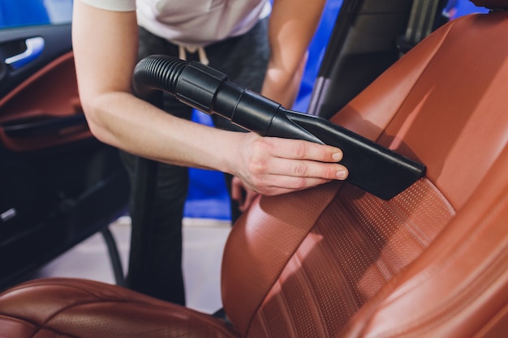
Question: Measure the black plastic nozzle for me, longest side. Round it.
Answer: 0.4 m

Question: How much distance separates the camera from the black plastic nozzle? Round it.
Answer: 1.0 m

